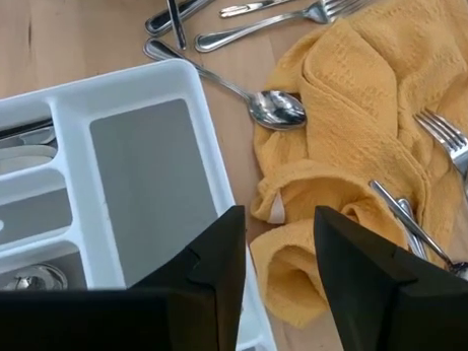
I need to center on the slim shiny utensil located at 230,11. Shift left or right? Left
Tell me whether the fork located at 454,141 or the spoon located at 275,109 is closer to the end effector's fingertips. The spoon
Give the along-axis distance from the fingertip plane to the slim shiny utensil located at 230,11. 0.290 meters
